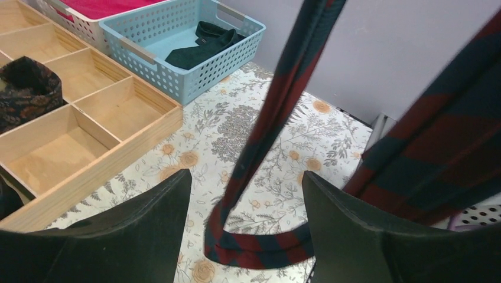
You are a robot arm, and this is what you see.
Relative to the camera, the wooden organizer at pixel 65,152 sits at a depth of 367 mm.
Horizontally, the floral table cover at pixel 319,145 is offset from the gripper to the right.
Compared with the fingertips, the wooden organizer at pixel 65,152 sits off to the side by 270 mm left.
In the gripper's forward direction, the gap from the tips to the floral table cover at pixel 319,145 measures 236 mm.
